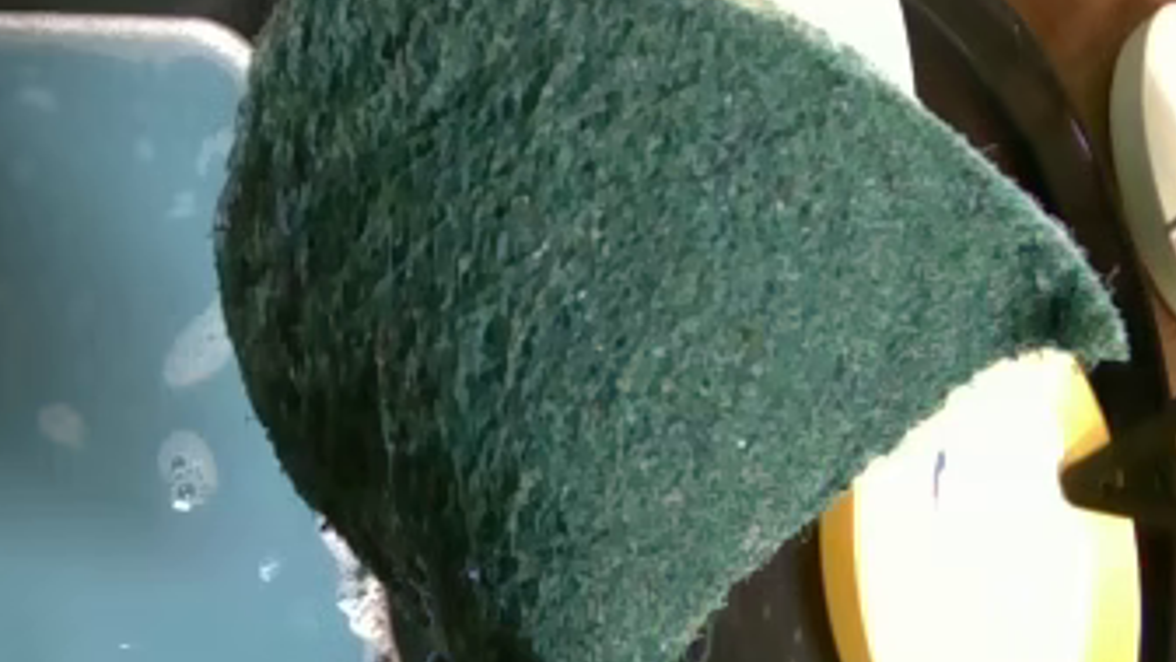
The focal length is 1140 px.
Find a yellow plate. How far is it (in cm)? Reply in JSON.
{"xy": [978, 576], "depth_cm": 39.5}
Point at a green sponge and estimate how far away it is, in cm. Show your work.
Location: (628, 264)
Opposite edges: (316, 506), (825, 40)
Size in pixels = sqrt((825 - 316)^2 + (506 - 40)^2) = 690 px
True size ≈ 4.7 cm
Depth = focal length * true size / size in pixels = 1140 * 4.7 / 690 = 7.8 cm
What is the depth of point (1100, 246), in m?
0.522
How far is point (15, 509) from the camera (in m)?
0.206
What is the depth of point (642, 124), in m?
0.074
